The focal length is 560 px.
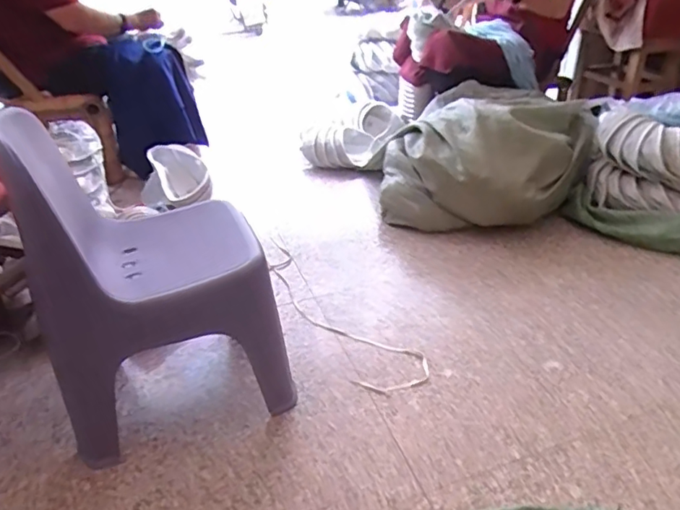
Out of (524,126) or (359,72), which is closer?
(524,126)

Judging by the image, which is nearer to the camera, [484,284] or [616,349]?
[616,349]

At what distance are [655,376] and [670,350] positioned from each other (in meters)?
0.106

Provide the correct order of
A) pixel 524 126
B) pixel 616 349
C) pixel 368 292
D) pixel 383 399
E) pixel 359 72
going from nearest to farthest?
1. pixel 383 399
2. pixel 616 349
3. pixel 368 292
4. pixel 524 126
5. pixel 359 72

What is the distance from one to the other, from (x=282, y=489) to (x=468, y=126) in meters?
1.164

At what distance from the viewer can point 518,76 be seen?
212.1 centimetres

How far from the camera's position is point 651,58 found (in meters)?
2.146

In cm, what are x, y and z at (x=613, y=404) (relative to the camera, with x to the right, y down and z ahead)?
(55.0, 30.0, 113.5)

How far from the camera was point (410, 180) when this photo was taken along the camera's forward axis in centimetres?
173.4

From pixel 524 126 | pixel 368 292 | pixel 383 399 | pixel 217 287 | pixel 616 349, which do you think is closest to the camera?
pixel 217 287

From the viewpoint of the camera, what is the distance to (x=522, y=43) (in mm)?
2166

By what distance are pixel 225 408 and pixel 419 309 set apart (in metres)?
0.533

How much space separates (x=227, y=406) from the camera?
1114 mm

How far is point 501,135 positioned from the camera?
1.634 meters

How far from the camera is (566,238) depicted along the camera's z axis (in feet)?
5.531

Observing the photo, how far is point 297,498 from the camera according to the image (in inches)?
37.54

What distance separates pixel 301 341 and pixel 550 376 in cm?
54.0

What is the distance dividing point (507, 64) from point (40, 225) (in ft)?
5.858

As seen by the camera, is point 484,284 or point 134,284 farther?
point 484,284

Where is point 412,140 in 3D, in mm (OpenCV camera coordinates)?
(224, -356, 1754)

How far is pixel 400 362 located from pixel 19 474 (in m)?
0.743

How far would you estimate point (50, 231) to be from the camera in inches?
34.41

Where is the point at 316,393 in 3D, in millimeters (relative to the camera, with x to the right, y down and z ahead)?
(-49, 283, 1154)
